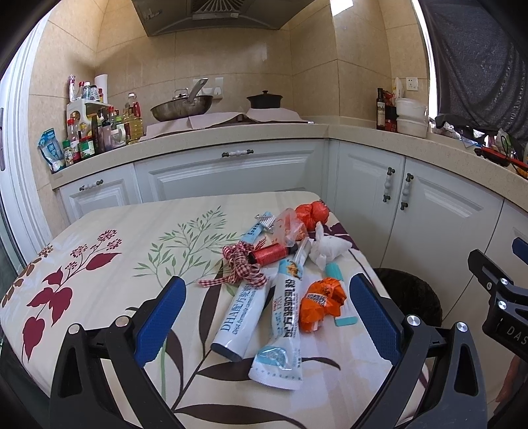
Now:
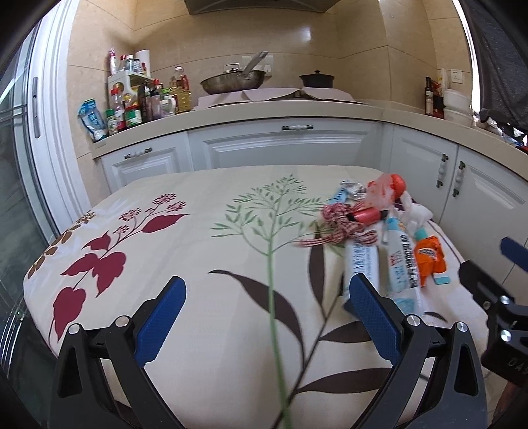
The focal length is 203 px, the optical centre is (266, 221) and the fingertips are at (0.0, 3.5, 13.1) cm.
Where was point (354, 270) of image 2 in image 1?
[228, 316]
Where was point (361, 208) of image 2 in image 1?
[265, 246]
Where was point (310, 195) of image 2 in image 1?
[228, 230]
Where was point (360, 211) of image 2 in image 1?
[263, 248]
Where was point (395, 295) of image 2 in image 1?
[272, 341]
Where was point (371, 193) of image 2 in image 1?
[279, 228]
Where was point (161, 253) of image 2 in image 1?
[96, 290]
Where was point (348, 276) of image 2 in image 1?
[223, 321]
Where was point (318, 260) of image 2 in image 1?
[212, 301]
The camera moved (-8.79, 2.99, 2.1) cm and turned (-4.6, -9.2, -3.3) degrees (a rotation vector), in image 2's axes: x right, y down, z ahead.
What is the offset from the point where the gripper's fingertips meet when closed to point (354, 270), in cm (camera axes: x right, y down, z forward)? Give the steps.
In image 1: (228, 316)
Lens distortion: too large to triangulate
Depth: about 16.1 cm
Right of the camera: about 7.6 cm
Down from the camera: about 4.2 cm
From the fingertips = (right, down, depth) - fingertips = (7.6, 4.2, 16.1) - (0.0, 3.5, 13.1) = (7.6, 0.7, 3.0) cm
Would closing now pinch that exact spot? no
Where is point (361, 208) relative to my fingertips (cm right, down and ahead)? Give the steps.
In image 1: (265, 246)
Lens distortion: too large to triangulate
Depth: about 26.0 cm
Right of the camera: about 13.2 cm
Down from the camera: about -1.8 cm
From the fingertips = (right, down, depth) - fingertips = (13.2, -1.8, 26.0) - (0.0, 3.5, 13.1) = (13.2, -5.3, 12.9) cm
Would closing now pinch that exact spot? no
